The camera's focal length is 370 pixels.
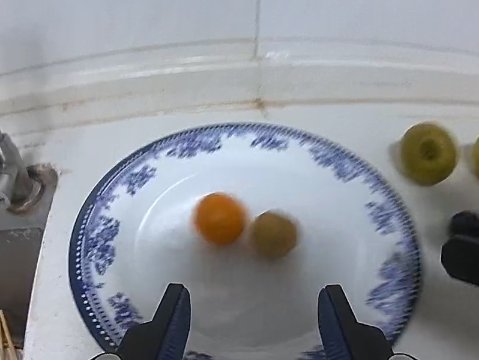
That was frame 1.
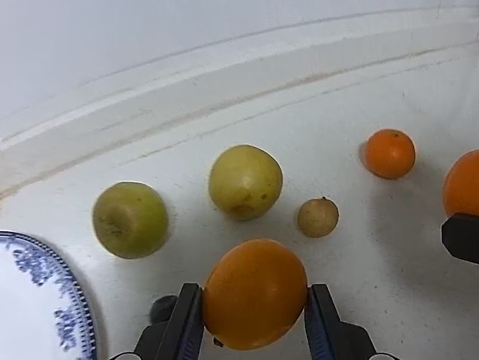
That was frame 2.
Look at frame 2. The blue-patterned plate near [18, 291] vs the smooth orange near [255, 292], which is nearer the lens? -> Should be the smooth orange.
